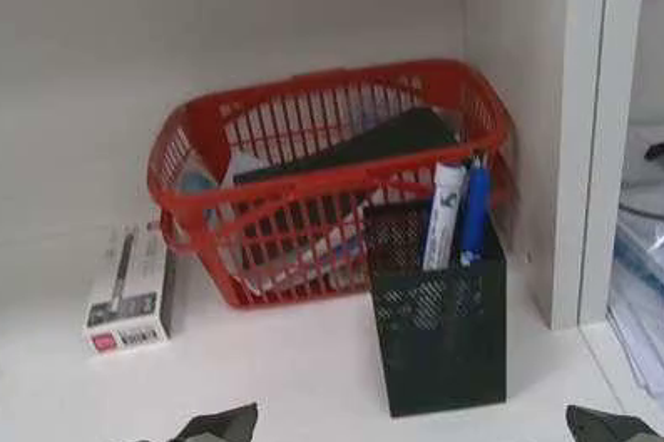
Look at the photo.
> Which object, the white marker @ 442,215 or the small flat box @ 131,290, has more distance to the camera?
I'd go with the small flat box.
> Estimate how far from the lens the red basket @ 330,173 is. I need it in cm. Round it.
About 41 centimeters from the camera.
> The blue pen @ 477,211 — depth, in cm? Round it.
That's 37 centimeters.
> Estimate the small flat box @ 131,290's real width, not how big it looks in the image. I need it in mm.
63 millimeters, roughly.
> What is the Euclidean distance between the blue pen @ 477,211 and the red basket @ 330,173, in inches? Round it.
They're about 4 inches apart.
